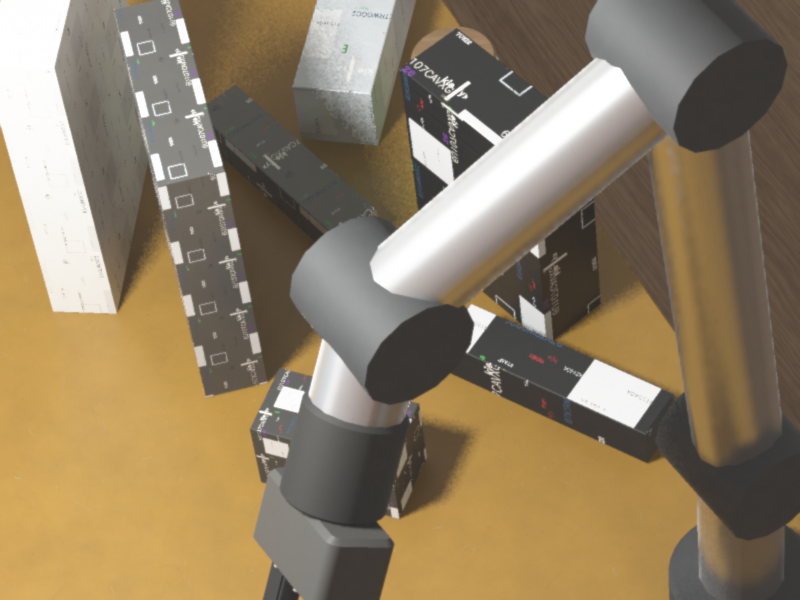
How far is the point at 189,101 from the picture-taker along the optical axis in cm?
250.1

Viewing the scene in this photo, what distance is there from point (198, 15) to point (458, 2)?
1.066 m

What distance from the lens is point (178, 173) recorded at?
2457 mm

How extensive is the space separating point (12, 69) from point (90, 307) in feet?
0.976

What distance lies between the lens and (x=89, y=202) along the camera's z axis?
8.577ft

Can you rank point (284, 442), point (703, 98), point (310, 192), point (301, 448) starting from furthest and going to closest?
point (310, 192) → point (284, 442) → point (301, 448) → point (703, 98)

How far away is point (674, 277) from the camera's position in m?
2.141

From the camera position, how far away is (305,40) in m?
2.900

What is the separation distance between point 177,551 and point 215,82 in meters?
0.499

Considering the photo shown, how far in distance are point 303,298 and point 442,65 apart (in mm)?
489

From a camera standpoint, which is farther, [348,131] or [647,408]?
[348,131]

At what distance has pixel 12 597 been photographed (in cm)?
255.7

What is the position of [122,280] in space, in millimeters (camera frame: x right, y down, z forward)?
(-235, -16, 2742)

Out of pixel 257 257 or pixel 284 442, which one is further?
pixel 257 257

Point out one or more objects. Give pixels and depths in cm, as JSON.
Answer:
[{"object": "box", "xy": [564, 385], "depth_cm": 258.7}]

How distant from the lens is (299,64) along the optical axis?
2790 millimetres

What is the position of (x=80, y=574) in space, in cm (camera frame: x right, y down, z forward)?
(-25.3, 21.7, 256.5)

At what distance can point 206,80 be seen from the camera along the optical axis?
2881 millimetres
